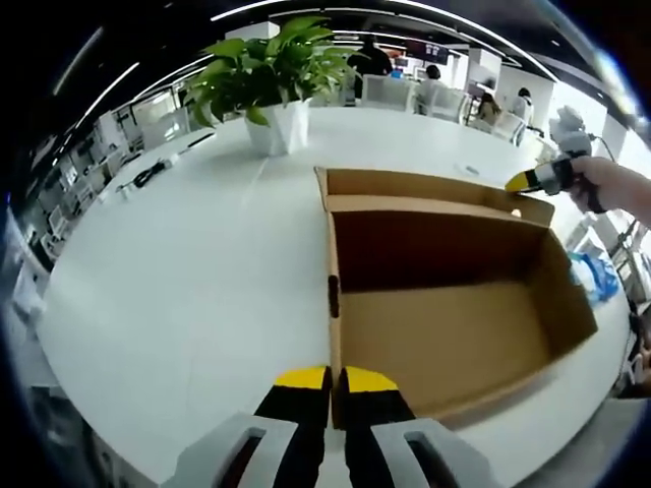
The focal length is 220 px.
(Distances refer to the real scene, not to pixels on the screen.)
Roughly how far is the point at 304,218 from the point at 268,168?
194mm

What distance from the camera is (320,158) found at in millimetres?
421

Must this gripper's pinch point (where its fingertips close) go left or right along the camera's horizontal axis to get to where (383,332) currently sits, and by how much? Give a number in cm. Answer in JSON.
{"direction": "right", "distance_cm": 4.7}

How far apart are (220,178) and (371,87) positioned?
6.067ft

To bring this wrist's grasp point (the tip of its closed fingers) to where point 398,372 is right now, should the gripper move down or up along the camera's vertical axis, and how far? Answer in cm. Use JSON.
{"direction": "down", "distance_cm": 4.2}

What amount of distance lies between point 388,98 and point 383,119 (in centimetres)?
135.5

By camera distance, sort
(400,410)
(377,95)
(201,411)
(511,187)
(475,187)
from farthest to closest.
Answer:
(377,95) → (475,187) → (511,187) → (201,411) → (400,410)

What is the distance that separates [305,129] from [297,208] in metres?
0.266

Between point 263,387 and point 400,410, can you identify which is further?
point 263,387

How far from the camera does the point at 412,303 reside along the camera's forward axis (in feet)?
0.672

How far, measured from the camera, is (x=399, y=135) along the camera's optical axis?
53.6 cm

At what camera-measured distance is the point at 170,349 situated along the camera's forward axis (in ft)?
0.590

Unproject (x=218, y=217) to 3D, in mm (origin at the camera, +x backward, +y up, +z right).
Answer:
(-311, 79, -195)

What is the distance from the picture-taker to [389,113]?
723 mm

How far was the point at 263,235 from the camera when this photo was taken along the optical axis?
0.922ft

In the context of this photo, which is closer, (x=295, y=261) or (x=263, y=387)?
(x=263, y=387)

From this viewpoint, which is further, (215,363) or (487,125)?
(487,125)

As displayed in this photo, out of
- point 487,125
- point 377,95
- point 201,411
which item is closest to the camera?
point 201,411

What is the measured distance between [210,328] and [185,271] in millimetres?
103

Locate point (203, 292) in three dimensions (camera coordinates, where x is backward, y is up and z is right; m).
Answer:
(-0.227, -0.034, -0.163)

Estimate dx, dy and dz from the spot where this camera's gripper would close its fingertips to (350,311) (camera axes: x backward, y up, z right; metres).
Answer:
(-0.077, 0.006, 0.016)

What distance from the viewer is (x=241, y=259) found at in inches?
10.11

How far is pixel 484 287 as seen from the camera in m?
0.215

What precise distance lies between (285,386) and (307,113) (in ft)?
1.691

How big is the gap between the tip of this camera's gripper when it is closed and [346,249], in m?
0.093

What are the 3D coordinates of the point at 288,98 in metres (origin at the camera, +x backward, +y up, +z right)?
(-0.314, 0.322, -0.092)

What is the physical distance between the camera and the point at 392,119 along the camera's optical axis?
658mm
